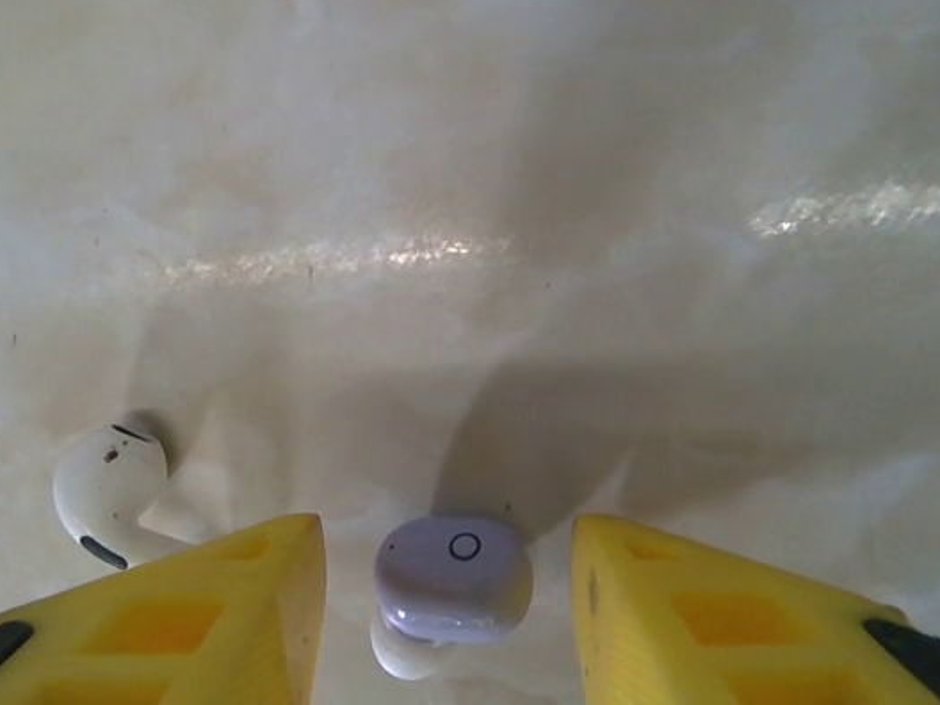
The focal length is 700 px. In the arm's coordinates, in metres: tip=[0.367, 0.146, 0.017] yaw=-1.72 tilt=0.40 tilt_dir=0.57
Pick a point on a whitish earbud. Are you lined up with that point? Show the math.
Whitish earbud: pixel (453, 575)
Spot straight below the gripper: (448, 549)
Gap right in the image ≈ 0.001 m
Gap up in the image ≈ -0.002 m
Image right, in the arm's axes = (cos(yaw), sin(yaw)) = (cos(-1.72), sin(-1.72)) = (-0.149, -0.989)
Image up, in the arm's axes = (-sin(yaw), cos(yaw)) = (0.989, -0.149)
Move = gap right × image right + gap up × image up = 0.001 × (-0.149, -0.989) + (-0.002) × (0.989, -0.149) = (-0.002, -0.001) m
New position = tip + move = (0.367, 0.146) + (-0.002, -0.001) = (0.365, 0.145) m
Distance to move = √((-0.002)² + (-0.001)²) = 0.002 m
Lined up (within 0.02 m)? 0.002 < 0.02, so yes
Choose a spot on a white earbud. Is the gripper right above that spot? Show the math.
White earbud: pixel (113, 474)
Spot straight below the gripper: (448, 549)
Gap right in the image ≈ -0.051 m
Gap up in the image ≈ 0.007 m
Image right, in the arm's axes = (cos(yaw), sin(yaw)) = (cos(-1.72), sin(-1.72)) = (-0.149, -0.989)
Image up, in the arm's axes = (-sin(yaw), cos(yaw)) = (0.989, -0.149)
Move = gap right × image right + gap up × image up = -0.051 × (-0.149, -0.989) + 0.007 × (0.989, -0.149) = (0.015, 0.049) m
New position = tip + move = (0.367, 0.146) + (0.015, 0.049) = (0.382, 0.195) m
Distance to move = √(0.015² + 0.049²) = 0.051 m
Lined up (within 0.02 m)? 0.051 ≥ 0.02, so no
